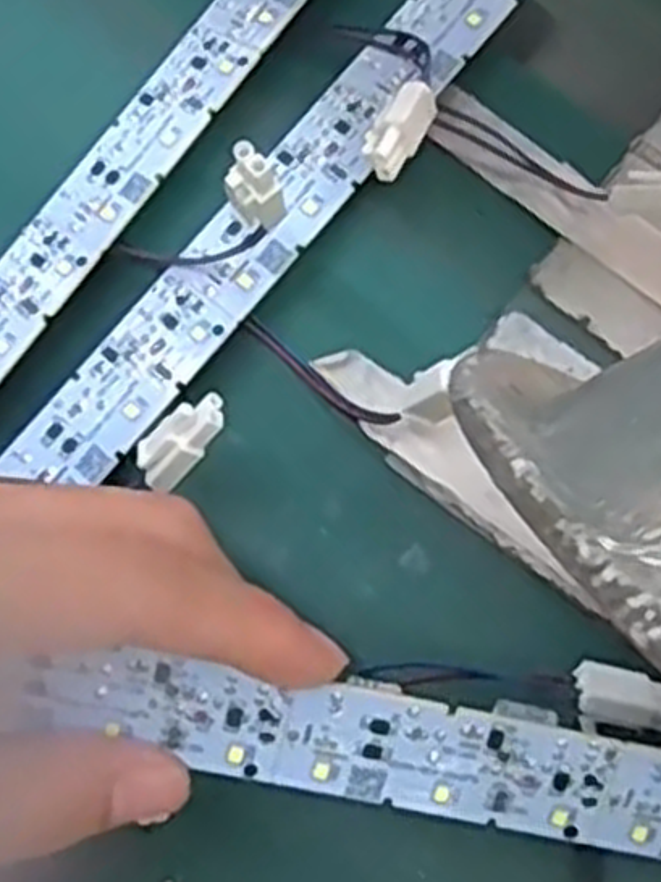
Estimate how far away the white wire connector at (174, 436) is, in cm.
25.4
